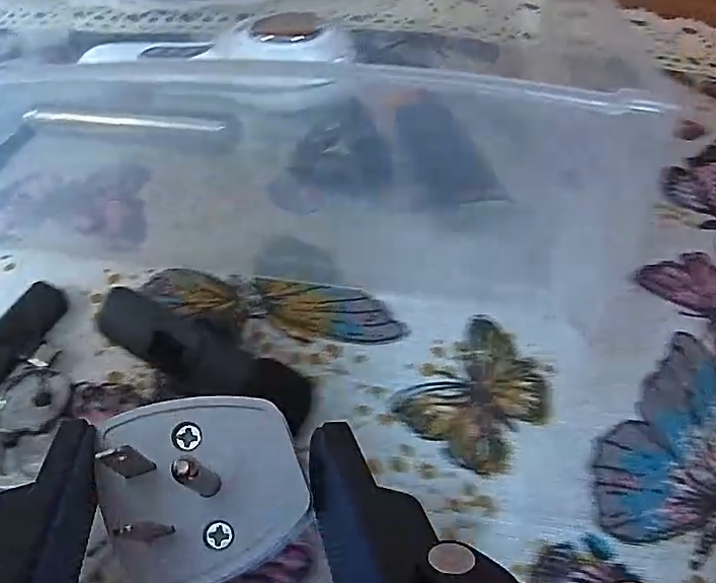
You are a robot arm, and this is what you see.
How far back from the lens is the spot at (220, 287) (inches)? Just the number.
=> 7.3
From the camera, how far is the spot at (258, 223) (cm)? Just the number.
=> 17.4
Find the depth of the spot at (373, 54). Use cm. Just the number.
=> 30.3
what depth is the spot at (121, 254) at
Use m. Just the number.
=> 0.193
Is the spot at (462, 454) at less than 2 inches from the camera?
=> No.
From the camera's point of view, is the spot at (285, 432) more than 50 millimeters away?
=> Yes.
